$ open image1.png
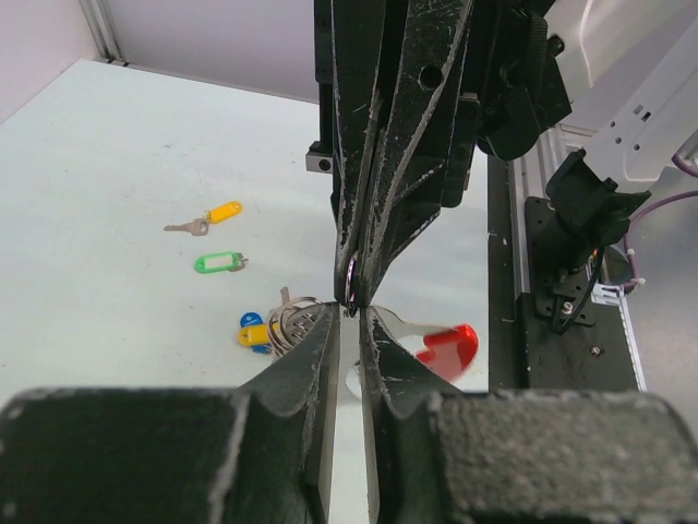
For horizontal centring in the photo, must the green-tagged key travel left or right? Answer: right
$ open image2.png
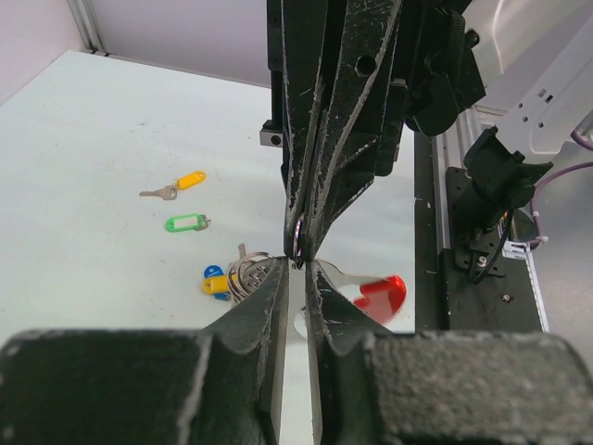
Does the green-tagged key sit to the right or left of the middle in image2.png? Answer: left
